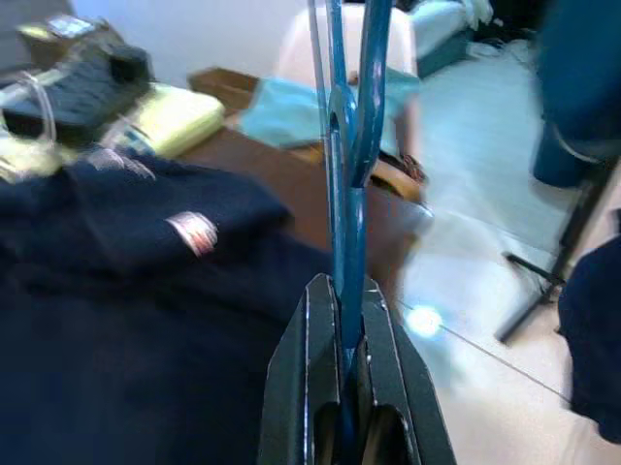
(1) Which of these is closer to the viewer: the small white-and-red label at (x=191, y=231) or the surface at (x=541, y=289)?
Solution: The small white-and-red label at (x=191, y=231) is closer to the camera.
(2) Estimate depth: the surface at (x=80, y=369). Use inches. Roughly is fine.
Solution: 8 in, roughly.
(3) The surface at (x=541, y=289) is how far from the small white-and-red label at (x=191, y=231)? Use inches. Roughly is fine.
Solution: approx 46 in
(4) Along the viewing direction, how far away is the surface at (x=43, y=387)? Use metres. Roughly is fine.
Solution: About 0.20 m.
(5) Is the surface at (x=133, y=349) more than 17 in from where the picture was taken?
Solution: no
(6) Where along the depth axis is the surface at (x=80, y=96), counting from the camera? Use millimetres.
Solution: That's 472 mm.
